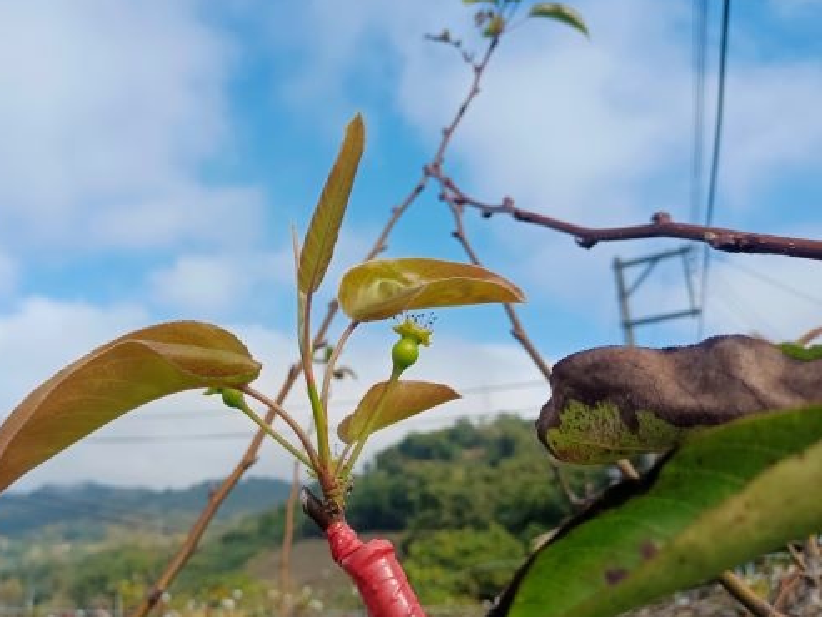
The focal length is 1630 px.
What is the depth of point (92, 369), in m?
0.37
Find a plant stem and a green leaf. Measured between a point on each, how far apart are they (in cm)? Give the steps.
Plant stem: pixel (314, 389), depth ≈ 40.8 cm
Green leaf: pixel (109, 396), depth ≈ 38.5 cm
Offset across the image ≈ 4.8 cm
Depth offset = 40.8 - 38.5 = 2.3 cm
Total distance = √(offset across the image² + depth offset²) = √(4.8² + 2.3²) = 5.3 cm
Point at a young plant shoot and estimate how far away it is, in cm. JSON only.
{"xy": [235, 391], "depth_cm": 42.0}
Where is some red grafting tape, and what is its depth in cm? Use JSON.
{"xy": [382, 589], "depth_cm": 36.1}
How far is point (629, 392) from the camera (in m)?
0.37
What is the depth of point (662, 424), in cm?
36.3
